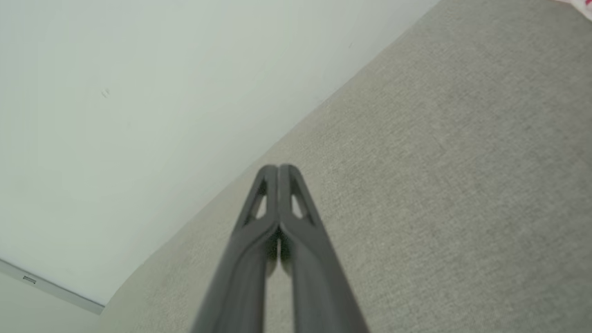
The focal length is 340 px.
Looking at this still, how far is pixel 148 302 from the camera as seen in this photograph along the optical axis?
0.499 m

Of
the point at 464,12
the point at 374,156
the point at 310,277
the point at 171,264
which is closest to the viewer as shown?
the point at 310,277

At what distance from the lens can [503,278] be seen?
0.568 ft

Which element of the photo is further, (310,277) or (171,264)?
(171,264)

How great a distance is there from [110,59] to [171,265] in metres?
0.395

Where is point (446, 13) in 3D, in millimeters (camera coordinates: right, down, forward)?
(160, -164, 363)

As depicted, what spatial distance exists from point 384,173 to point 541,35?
0.146m

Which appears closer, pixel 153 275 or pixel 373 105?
pixel 373 105

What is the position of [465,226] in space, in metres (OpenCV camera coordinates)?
(0.097, 0.035, 0.201)

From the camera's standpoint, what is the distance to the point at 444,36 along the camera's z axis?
33.2cm

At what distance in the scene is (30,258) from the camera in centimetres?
95.0

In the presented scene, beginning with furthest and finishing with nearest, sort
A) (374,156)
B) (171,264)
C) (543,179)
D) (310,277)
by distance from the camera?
(171,264), (374,156), (543,179), (310,277)

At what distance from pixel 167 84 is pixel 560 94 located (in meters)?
0.600

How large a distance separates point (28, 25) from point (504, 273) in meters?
0.773

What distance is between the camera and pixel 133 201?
80.8 cm

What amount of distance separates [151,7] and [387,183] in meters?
0.513

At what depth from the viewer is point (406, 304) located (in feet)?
0.656

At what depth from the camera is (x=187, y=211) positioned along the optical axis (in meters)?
0.824

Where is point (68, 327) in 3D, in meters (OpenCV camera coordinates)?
(-0.709, 0.503, 1.007)

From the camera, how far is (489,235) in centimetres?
18.8

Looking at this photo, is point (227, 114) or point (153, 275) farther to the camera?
point (227, 114)

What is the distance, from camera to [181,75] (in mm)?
620
